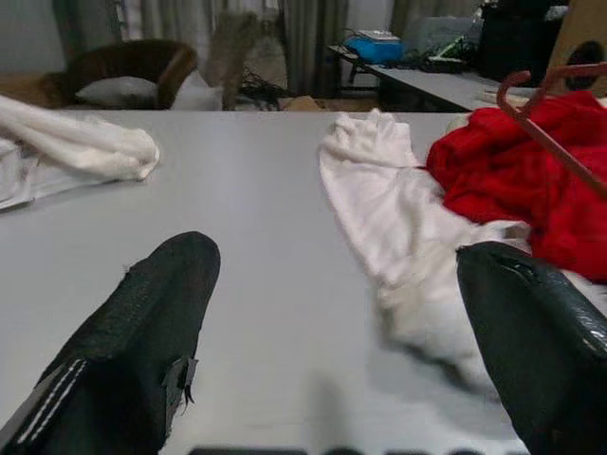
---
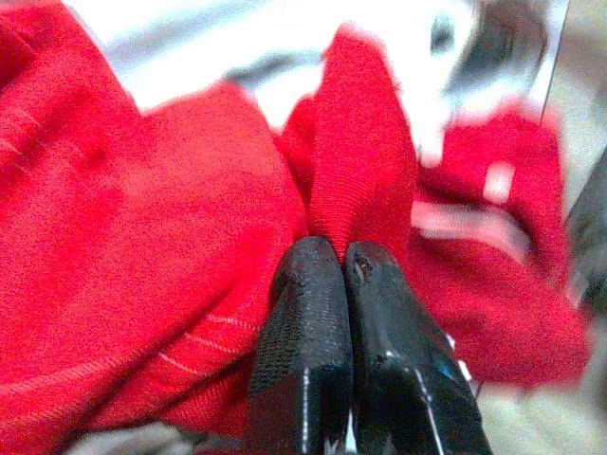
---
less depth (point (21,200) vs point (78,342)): point (78,342)
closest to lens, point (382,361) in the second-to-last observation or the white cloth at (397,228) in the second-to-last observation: point (382,361) in the second-to-last observation
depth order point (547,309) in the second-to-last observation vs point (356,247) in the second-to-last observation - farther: point (356,247) in the second-to-last observation
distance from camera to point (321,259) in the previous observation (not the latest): 12 inches
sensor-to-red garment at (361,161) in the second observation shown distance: 4 inches
